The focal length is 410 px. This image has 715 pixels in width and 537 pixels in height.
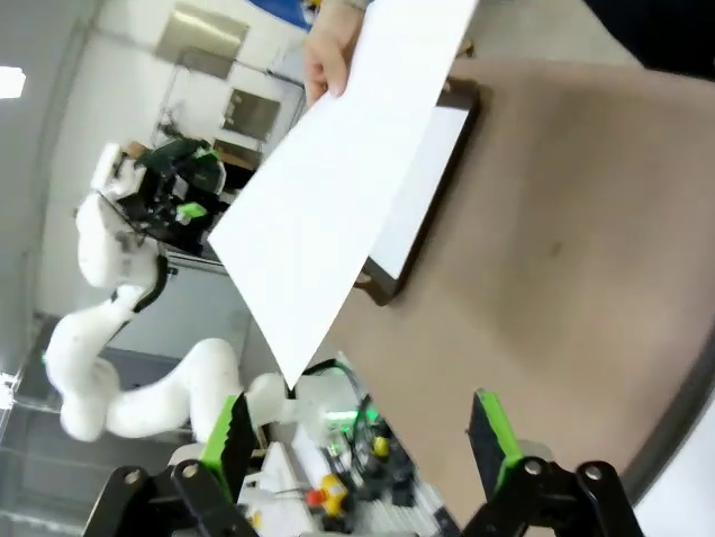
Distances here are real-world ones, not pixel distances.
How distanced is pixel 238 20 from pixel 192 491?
14.783ft

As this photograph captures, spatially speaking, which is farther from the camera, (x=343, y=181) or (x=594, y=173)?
(x=594, y=173)

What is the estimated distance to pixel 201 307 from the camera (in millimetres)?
4625

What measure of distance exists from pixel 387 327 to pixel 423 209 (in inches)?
7.94

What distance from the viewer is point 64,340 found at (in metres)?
0.666

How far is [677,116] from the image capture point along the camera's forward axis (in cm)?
29.8

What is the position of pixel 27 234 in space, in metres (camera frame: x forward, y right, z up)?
(3.226, -3.439, 0.383)

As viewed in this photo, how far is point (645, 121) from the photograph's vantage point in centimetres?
33.2

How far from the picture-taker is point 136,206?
0.562 meters

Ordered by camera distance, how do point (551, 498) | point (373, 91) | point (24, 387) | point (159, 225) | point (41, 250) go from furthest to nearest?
point (41, 250) > point (24, 387) > point (159, 225) > point (373, 91) > point (551, 498)

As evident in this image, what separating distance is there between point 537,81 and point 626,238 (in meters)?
0.263

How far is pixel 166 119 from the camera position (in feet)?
12.211

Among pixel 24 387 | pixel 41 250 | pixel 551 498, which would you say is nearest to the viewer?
pixel 551 498

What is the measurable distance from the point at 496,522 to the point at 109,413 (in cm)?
97.2

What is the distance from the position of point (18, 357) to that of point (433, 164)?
4.899 meters

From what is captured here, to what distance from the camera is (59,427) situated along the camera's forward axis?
289.5 cm

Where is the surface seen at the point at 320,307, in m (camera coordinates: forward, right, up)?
(0.241, -0.022, -0.023)

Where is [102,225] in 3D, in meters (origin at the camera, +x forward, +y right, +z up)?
(0.546, -0.397, 0.069)

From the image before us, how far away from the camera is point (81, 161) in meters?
3.502

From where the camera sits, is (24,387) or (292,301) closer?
(292,301)

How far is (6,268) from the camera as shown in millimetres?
2824

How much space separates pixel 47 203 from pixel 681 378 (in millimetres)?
4966

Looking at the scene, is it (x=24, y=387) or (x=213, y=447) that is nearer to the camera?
(x=213, y=447)
